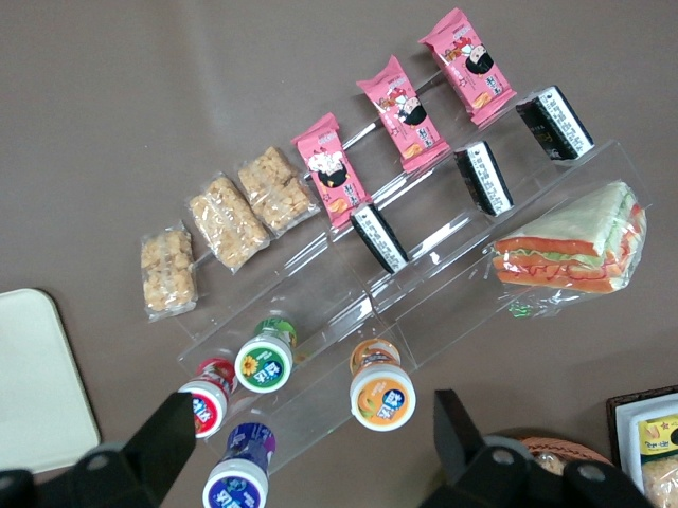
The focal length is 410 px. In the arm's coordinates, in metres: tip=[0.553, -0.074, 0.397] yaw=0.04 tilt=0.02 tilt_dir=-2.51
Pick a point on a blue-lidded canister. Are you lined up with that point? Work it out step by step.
Blue-lidded canister: pixel (236, 484)
Spot straight below the gripper: (342, 253)
Offset right in the picture: about -0.091 m
Offset up in the picture: about -0.170 m
Picture right, in the arm's axes = (cos(yaw), sin(yaw)) = (cos(0.04), sin(0.04)) = (0.999, 0.040)
Picture up, in the arm's axes = (-sin(yaw), cos(yaw)) = (-0.040, 0.999)
Move = offset right * picture right + offset up * picture up = -0.091 * (0.999, 0.040) + (-0.170) * (-0.040, 0.999) = (-0.084, -0.173) m
New position = tip + move = (0.553, -0.074) + (-0.084, -0.173) = (0.469, -0.247) m
Distance to move = sqrt((-0.084)^2 + (-0.173)^2) = 0.192 m
Lined up (within 0.02 m)? 0.192 >= 0.02, so no
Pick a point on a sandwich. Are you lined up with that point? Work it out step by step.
Sandwich: pixel (585, 246)
Spot straight below the gripper: (342, 253)
Offset right in the picture: about 0.187 m
Offset up in the picture: about 0.035 m
Picture right, in the arm's axes = (cos(yaw), sin(yaw)) = (cos(0.04), sin(0.04)) = (0.999, 0.040)
Picture up, in the arm's axes = (-sin(yaw), cos(yaw)) = (-0.040, 0.999)
Move = offset right * picture right + offset up * picture up = 0.187 * (0.999, 0.040) + 0.035 * (-0.040, 0.999) = (0.185, 0.042) m
New position = tip + move = (0.553, -0.074) + (0.185, 0.042) = (0.738, -0.032) m
Distance to move = sqrt(0.185^2 + 0.042^2) = 0.190 m
Lined up (within 0.02 m)? 0.190 >= 0.02, so no
